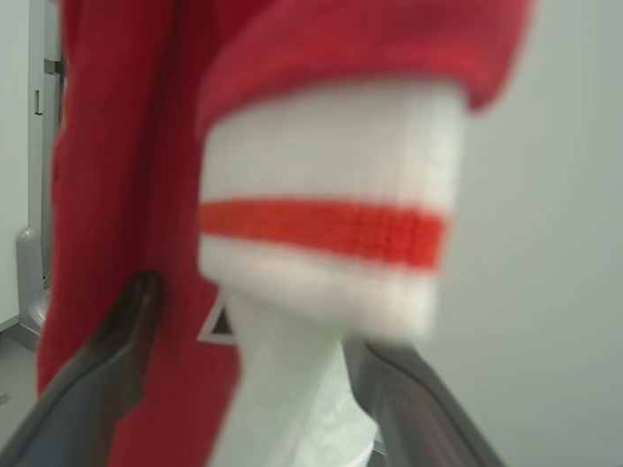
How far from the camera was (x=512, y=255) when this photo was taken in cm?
59.0

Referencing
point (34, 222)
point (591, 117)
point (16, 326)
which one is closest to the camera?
point (591, 117)

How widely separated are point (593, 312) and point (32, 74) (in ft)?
2.596

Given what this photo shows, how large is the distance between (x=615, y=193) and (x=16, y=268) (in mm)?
828

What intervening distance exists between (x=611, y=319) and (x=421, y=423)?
620 mm

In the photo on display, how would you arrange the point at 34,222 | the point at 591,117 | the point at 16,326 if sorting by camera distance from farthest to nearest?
the point at 16,326, the point at 34,222, the point at 591,117

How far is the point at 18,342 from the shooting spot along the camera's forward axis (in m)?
0.733

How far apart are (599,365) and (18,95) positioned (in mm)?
838

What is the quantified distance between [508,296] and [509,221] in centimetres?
10.0

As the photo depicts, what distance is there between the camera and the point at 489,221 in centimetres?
58.6

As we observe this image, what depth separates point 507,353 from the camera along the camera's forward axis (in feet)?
2.050

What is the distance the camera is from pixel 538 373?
623 millimetres

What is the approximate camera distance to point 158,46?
9.8 centimetres

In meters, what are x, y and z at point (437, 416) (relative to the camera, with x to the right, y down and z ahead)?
(0.020, 0.029, 0.072)

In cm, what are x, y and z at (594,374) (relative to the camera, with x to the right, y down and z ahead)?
(35.5, 18.0, 60.5)

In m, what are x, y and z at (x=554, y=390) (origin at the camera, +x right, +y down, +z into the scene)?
(0.317, 0.208, 0.623)

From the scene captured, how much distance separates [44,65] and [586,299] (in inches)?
30.75

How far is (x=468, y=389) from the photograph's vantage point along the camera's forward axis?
653mm

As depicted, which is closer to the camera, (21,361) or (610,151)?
(610,151)

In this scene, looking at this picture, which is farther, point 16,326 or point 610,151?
point 16,326

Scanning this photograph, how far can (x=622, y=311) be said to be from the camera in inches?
22.74

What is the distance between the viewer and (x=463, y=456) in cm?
6.6
